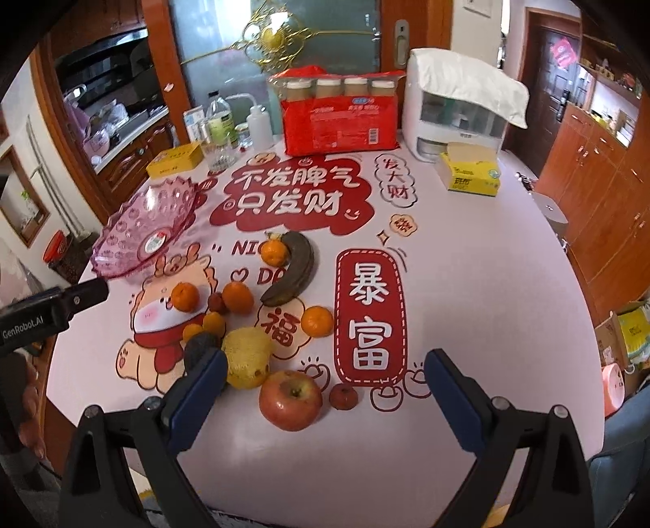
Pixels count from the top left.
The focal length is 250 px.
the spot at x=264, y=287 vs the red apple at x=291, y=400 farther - the spot at x=264, y=287
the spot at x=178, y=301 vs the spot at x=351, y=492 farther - the spot at x=178, y=301
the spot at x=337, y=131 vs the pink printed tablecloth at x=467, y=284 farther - the spot at x=337, y=131
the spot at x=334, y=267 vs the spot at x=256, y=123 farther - the spot at x=256, y=123
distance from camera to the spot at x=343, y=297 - 34 centimetres
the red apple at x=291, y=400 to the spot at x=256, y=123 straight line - 64 centimetres
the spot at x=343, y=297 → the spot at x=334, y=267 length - 5 centimetres
